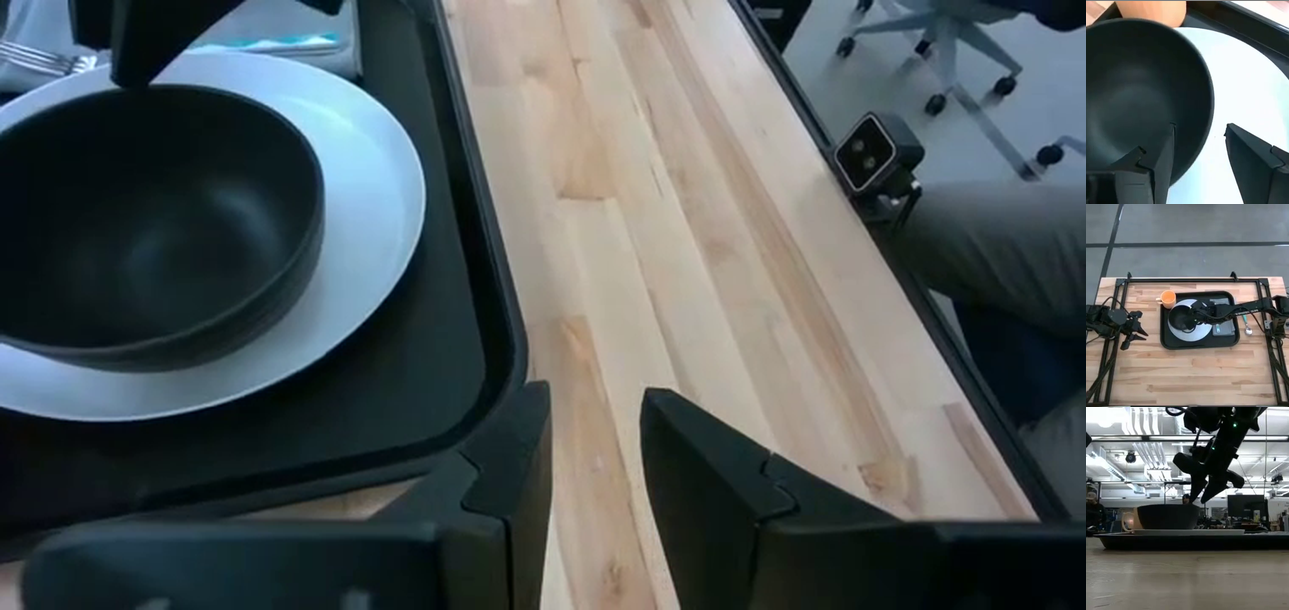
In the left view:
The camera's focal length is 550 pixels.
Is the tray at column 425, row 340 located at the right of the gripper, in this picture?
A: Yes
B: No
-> B
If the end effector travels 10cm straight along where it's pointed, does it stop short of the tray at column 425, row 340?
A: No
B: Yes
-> B
